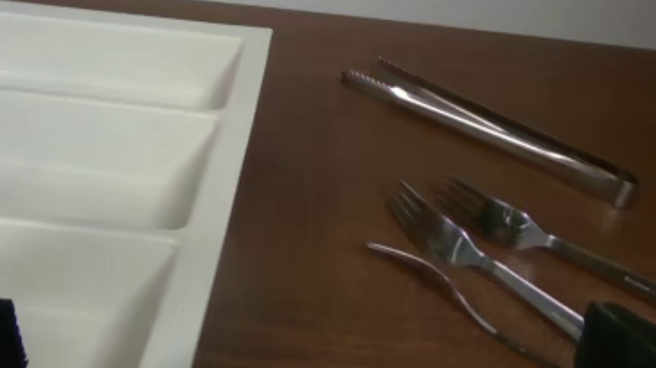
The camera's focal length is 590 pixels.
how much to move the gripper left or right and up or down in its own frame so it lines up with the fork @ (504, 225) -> The alignment correction needed for the fork @ (504, 225) in gripper coordinates is 123 millimetres to the right and 130 millimetres down.
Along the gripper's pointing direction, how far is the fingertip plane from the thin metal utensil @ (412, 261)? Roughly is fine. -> The forward distance from the fingertips along the gripper's axis to the thin metal utensil @ (412, 261) is 190 millimetres.
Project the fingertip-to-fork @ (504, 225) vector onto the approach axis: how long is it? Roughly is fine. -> The forward distance from the fingertips along the gripper's axis to the fork @ (504, 225) is 214 millimetres.
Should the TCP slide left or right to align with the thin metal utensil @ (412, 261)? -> To center on the thin metal utensil @ (412, 261), the arm must translate right.
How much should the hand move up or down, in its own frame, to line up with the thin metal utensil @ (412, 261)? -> In the end effector's frame, the vertical correction needed to align with the thin metal utensil @ (412, 261) is 137 millimetres down.
